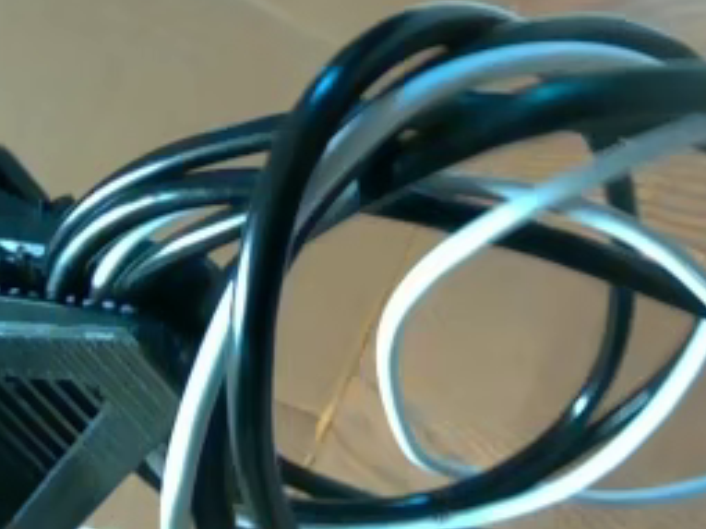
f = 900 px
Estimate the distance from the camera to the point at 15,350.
13.5 cm.

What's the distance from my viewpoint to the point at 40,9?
87.3 cm.

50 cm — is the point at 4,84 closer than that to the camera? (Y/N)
N.

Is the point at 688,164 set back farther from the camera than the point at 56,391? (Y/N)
Y.

